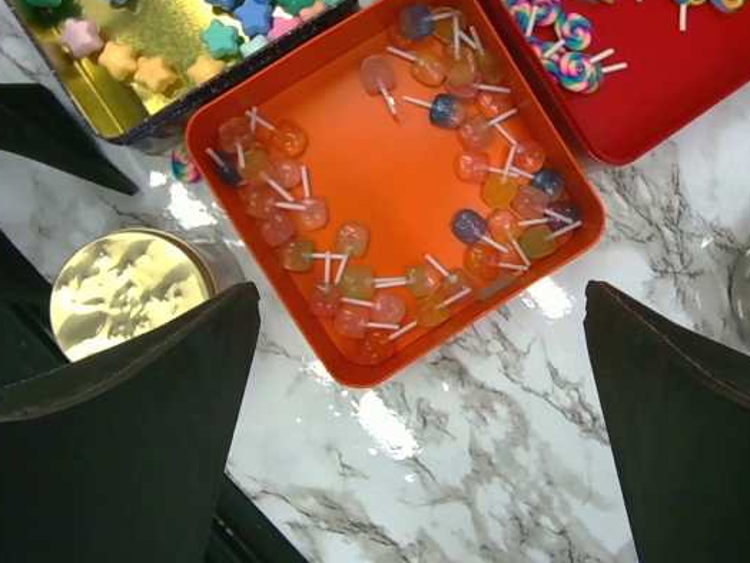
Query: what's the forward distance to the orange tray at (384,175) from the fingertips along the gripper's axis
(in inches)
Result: 7.1in
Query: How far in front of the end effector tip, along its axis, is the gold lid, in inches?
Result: 3.4in
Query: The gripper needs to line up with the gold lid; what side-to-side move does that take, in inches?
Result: left 6.3in
